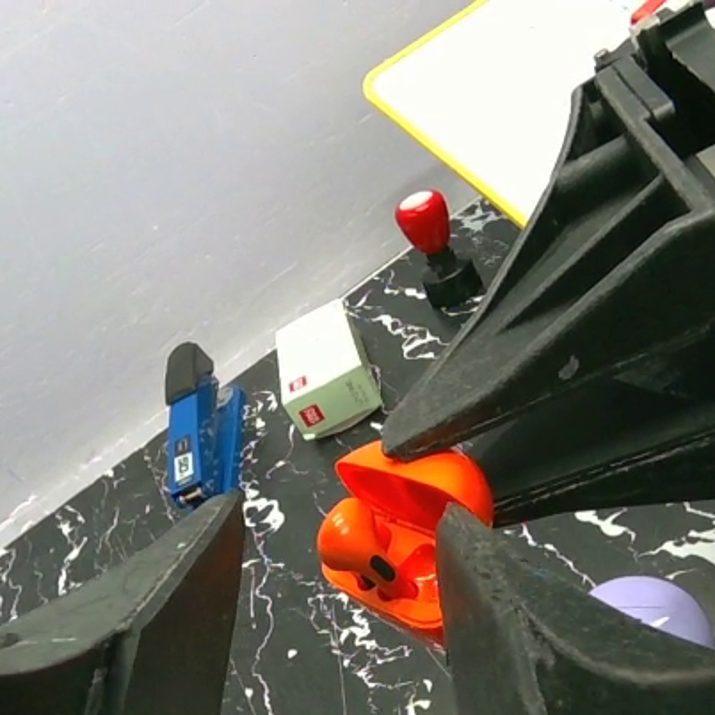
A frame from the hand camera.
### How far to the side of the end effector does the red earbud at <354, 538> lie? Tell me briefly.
Close to 0.004 m to the right.

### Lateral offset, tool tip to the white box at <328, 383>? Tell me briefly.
0.010 m to the left, approximately.

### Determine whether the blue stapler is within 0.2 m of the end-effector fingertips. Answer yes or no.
No

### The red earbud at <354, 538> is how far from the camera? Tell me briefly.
Around 0.156 m.

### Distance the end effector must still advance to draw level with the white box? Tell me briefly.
It's 0.216 m.

